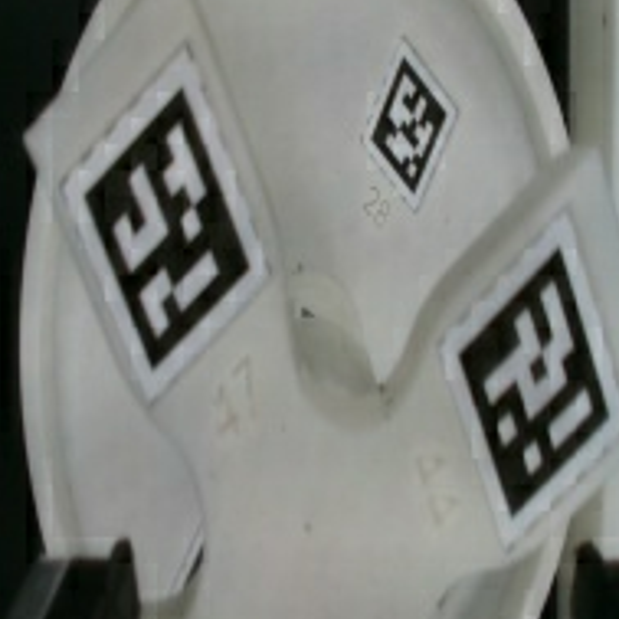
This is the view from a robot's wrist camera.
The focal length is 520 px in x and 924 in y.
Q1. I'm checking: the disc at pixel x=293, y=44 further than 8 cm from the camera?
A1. yes

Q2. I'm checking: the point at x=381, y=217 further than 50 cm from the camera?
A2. no

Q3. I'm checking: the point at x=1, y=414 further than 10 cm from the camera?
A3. yes

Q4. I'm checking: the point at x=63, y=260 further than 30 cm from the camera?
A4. no

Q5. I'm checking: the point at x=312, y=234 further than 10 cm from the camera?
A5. yes

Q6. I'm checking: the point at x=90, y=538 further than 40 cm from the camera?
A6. no

